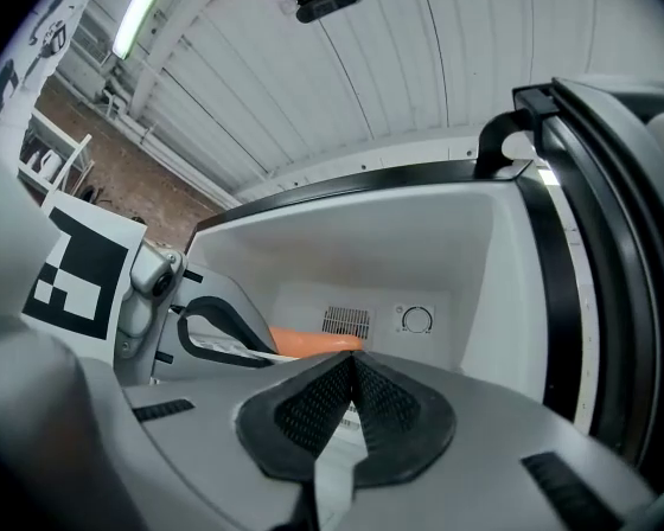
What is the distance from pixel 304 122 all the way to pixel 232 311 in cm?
204.6

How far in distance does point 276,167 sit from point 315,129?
841mm

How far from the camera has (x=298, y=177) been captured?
2038 millimetres

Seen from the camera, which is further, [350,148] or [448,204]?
[350,148]

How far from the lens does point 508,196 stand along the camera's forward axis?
0.066m

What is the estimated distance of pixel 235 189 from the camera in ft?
8.959

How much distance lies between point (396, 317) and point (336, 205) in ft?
0.704

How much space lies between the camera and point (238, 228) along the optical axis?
0.186 metres

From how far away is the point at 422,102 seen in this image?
106.4 cm

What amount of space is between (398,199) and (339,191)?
43 millimetres

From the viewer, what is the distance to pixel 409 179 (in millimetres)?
97

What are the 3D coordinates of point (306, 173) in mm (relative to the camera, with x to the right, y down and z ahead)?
(-314, -1072, 1957)

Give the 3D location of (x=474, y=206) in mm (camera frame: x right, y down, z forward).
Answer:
(82, -34, 82)

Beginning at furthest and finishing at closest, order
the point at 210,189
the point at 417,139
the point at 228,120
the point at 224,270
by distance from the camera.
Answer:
the point at 210,189
the point at 228,120
the point at 417,139
the point at 224,270

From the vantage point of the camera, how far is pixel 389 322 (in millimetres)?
268

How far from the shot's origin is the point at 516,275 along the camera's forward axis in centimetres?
6.0

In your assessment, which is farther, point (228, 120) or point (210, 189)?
point (210, 189)

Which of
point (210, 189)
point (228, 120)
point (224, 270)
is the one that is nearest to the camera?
point (224, 270)

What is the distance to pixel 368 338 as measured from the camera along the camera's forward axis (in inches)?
10.91

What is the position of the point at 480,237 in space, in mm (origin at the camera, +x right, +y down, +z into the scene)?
(96, -18, 93)

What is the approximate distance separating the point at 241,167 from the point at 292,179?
0.889m

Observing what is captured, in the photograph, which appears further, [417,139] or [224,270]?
[417,139]

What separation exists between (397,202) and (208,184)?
9.624 ft
